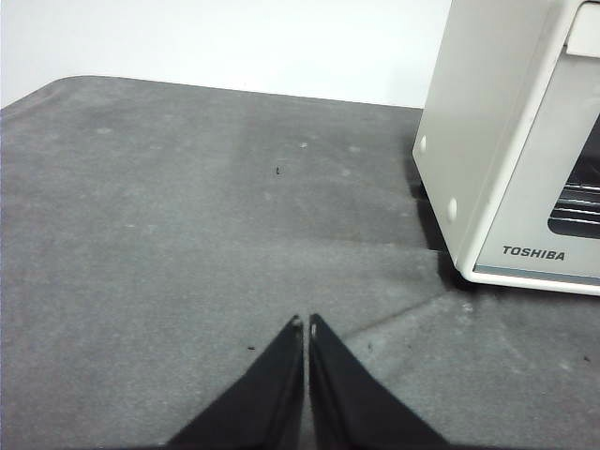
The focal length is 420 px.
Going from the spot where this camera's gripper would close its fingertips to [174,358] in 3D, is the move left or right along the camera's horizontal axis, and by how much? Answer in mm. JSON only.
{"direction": "left", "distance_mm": 77}

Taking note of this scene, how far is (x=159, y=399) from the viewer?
0.225 meters

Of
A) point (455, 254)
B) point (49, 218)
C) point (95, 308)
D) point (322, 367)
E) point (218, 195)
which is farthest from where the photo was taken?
point (218, 195)

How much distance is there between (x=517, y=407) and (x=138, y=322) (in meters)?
0.229

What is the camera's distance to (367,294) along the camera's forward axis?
0.308 metres

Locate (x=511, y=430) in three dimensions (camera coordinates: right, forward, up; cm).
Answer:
(10.9, 22.9, -11.0)

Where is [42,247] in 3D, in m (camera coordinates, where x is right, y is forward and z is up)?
(-0.197, 0.319, -0.016)

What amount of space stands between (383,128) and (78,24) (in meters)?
0.484

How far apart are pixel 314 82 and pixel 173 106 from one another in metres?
0.223

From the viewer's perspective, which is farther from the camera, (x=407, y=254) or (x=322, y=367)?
(x=407, y=254)

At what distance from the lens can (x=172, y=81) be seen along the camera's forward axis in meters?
0.686

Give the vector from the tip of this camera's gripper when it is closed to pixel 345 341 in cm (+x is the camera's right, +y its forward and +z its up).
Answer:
(2.3, 14.6, -4.4)

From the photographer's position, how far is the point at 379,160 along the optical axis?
0.510 metres

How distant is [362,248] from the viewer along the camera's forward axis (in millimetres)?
355

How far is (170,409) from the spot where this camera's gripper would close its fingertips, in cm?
13.8

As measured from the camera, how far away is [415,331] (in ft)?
0.927

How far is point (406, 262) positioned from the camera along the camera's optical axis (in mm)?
343

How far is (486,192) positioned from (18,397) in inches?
11.19

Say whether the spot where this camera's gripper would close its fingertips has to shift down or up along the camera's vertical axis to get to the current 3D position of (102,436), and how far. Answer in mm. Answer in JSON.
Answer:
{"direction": "down", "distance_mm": 72}

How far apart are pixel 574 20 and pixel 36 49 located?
2.428 feet

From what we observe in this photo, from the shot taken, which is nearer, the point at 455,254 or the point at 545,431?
the point at 545,431

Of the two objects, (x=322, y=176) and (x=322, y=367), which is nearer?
(x=322, y=367)

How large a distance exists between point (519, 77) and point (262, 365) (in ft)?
0.726

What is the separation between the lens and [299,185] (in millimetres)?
441

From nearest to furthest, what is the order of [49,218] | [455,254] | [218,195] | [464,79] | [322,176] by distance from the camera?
[455,254]
[464,79]
[49,218]
[218,195]
[322,176]

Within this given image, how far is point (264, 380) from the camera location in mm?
85

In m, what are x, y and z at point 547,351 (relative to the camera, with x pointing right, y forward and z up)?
(0.157, 0.279, -0.082)
